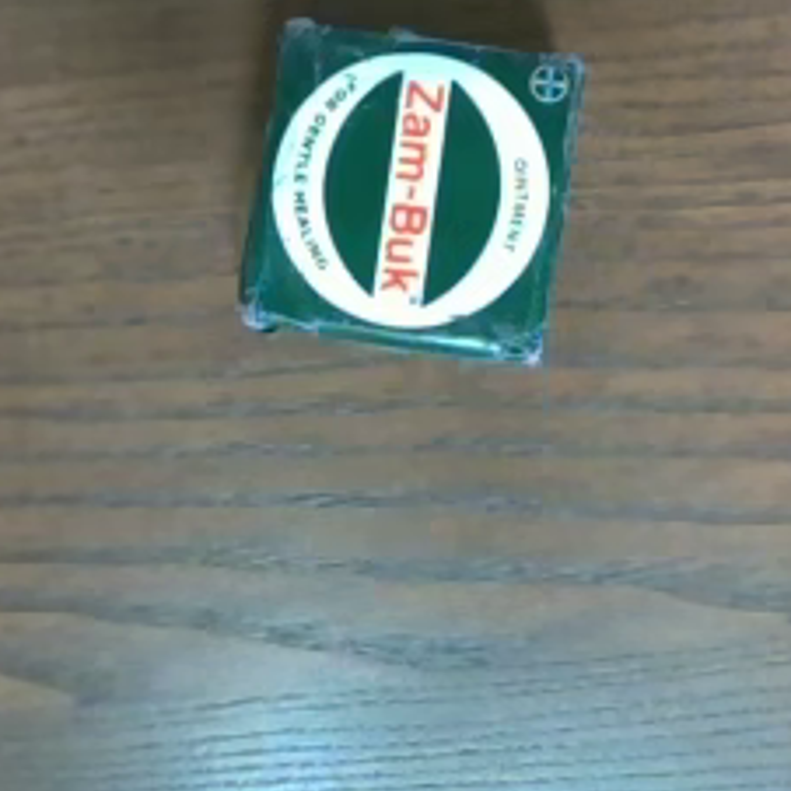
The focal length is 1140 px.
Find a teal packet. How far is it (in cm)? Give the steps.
Pixel: (407, 218)
Endpoints: (390, 343), (431, 38)
Size in pixels = √((431 − 390)² + (343 − 38)²) = 308 px
True size ≈ 6.2 cm
Distance from the camera = focal length × true size / size in pixels = 1140 × 6.2 / 308 = 22.9 cm
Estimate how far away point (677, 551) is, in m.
0.251
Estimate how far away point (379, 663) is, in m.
0.254
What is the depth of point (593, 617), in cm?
25.2
